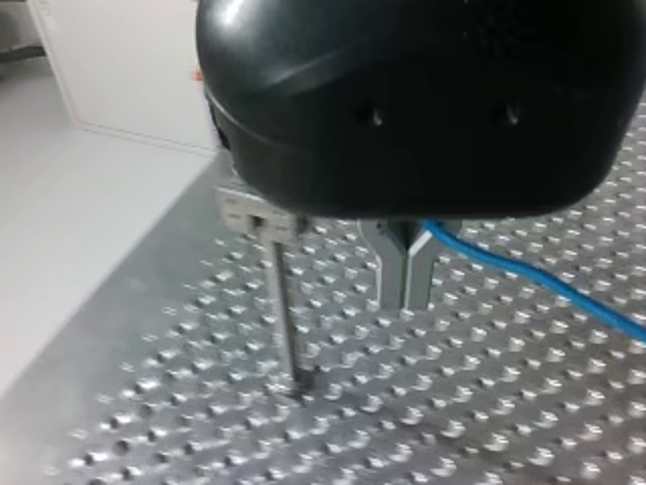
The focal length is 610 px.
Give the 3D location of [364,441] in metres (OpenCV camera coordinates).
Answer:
(0.019, 0.093, 0.284)

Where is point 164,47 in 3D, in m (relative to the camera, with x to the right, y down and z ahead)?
(-0.368, -0.454, 1.473)

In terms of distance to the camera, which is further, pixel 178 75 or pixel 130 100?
pixel 130 100

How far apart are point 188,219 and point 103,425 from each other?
152mm

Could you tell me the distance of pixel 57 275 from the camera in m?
1.36

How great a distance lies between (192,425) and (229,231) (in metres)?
0.14

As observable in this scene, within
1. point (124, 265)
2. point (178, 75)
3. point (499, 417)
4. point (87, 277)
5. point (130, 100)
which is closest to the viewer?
point (499, 417)

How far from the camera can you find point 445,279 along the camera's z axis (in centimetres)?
35.8

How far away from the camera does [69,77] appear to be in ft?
5.44

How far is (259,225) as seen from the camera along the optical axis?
23.5 centimetres

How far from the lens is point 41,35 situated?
5.231 feet

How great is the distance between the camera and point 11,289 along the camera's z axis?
1.34m

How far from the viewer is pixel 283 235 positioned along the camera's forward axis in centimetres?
23.2

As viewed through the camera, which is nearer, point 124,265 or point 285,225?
point 285,225

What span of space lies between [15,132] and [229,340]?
5.548 ft

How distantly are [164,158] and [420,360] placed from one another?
4.751ft

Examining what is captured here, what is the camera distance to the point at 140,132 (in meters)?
1.70

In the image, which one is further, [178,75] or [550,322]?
[178,75]

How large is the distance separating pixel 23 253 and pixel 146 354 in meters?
1.24

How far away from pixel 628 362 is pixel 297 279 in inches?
7.30

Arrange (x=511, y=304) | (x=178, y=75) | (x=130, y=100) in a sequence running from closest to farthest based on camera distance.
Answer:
(x=511, y=304)
(x=178, y=75)
(x=130, y=100)

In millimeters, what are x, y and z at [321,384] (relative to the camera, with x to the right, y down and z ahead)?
(-1, 72, 308)

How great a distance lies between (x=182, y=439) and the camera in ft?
0.95
